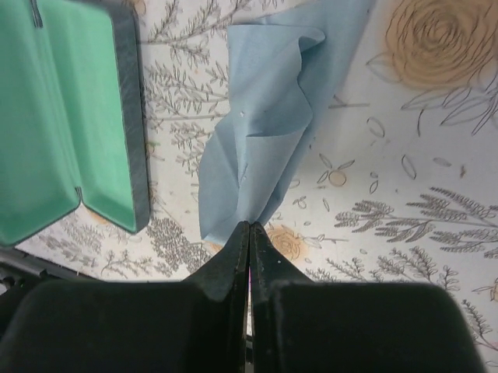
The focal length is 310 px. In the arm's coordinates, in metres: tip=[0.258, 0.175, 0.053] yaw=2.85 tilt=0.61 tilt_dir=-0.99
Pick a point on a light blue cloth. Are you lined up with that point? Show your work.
Light blue cloth: pixel (291, 57)
Spot straight below the gripper: (283, 191)
Offset right in the image ≈ 0.005 m
Offset up in the image ≈ 0.076 m
Image right, in the arm's axes = (cos(yaw), sin(yaw)) = (cos(2.85), sin(2.85)) = (-0.958, 0.287)
Image up, in the arm's axes = (-sin(yaw), cos(yaw)) = (-0.287, -0.958)
Move = offset right × image right + offset up × image up = 0.005 × (-0.958, 0.287) + 0.076 × (-0.287, -0.958) = (-0.027, -0.071) m
New position = tip + move = (0.258, 0.175) + (-0.027, -0.071) = (0.231, 0.104) m
Distance to move = √((-0.027)² + (-0.071)²) = 0.076 m
Lined up (within 0.02 m)? 0.076 ≥ 0.02, so no
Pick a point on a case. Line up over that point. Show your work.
Case: pixel (73, 147)
Spot straight below the gripper: (283, 191)
Offset right in the image ≈ -0.171 m
Offset up in the image ≈ 0.005 m
Image right, in the arm's axes = (cos(yaw), sin(yaw)) = (cos(2.85), sin(2.85)) = (-0.958, 0.287)
Image up, in the arm's axes = (-sin(yaw), cos(yaw)) = (-0.287, -0.958)
Move = offset right × image right + offset up × image up = -0.171 × (-0.958, 0.287) + 0.005 × (-0.287, -0.958) = (0.162, -0.054) m
New position = tip + move = (0.258, 0.175) + (0.162, -0.054) = (0.420, 0.121) m
Distance to move = √(0.162² + (-0.054)²) = 0.171 m
Lined up before moving (within 0.02 m)? 0.171 ≥ 0.02, so no
